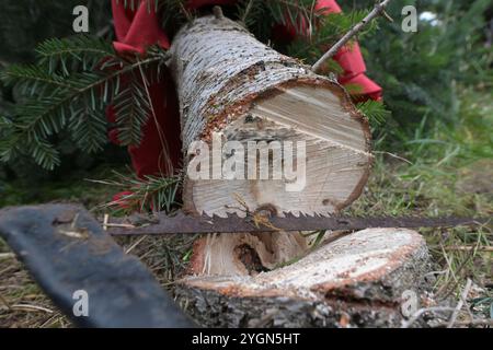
Q: How far back from the lens is the hand saw? No need to be exact.
A: Approximately 28 in
